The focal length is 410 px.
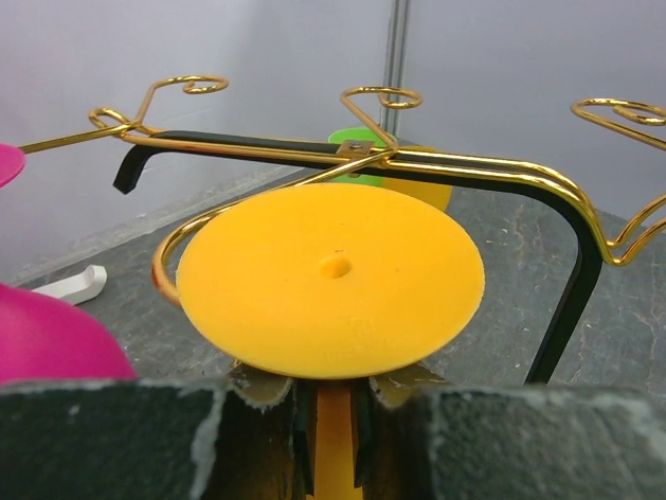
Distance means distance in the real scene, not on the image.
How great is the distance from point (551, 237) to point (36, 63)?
2.347 feet

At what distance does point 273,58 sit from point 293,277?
2.169ft

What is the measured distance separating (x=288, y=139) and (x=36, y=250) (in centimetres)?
43.4

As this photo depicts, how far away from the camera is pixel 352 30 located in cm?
78.3

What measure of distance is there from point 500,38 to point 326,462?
84.7 cm

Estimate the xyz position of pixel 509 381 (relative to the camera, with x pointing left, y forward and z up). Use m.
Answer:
(-0.184, 0.424, -0.137)

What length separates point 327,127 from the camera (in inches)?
33.44

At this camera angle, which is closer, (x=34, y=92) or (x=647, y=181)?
(x=34, y=92)

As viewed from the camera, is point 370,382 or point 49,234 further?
point 49,234

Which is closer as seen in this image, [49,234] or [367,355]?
[367,355]

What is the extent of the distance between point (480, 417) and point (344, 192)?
0.100 meters

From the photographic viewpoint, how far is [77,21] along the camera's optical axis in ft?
1.518

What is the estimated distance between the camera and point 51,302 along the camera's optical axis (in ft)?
0.703

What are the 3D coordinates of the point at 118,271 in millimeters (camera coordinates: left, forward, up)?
(288, 557, -29)

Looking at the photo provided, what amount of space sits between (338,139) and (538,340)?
33.8cm

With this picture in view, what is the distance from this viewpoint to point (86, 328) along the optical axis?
0.221 m

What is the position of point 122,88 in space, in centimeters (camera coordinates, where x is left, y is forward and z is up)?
(26.6, 52.2, 20.4)

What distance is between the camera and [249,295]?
94mm

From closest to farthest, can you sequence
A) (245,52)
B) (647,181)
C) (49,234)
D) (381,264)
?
(381,264)
(49,234)
(245,52)
(647,181)

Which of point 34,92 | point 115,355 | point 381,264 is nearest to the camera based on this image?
point 381,264

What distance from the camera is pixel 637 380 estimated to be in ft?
1.400

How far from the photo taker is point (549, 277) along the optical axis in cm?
56.0

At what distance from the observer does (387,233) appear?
0.112 m
